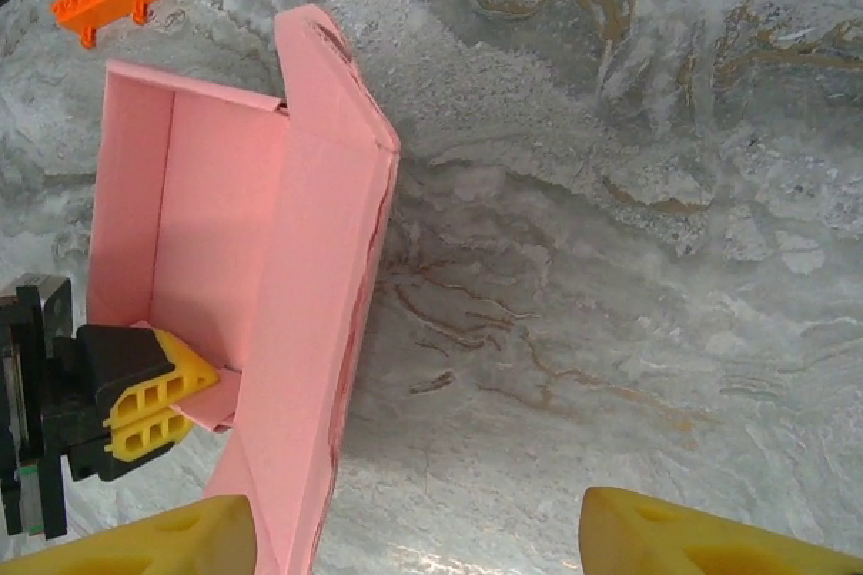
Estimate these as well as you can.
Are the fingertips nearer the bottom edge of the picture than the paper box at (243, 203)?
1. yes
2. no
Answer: 1
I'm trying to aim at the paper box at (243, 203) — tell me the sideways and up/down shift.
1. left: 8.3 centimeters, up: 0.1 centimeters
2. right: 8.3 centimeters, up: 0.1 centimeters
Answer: 1
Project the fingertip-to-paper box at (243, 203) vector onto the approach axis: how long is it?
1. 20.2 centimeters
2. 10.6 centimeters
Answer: 1
